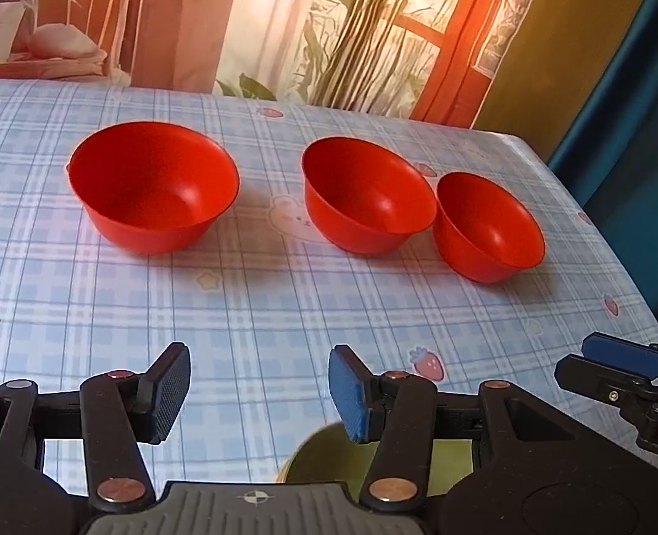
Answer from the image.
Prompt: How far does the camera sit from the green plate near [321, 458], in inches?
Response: 8.1 inches

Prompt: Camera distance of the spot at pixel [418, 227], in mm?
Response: 346 millimeters

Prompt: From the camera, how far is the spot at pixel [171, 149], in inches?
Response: 12.4 inches

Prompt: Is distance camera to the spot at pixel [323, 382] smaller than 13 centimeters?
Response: no

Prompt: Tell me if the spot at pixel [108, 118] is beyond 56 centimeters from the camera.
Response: no

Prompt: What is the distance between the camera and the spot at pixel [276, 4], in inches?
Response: 18.6 inches

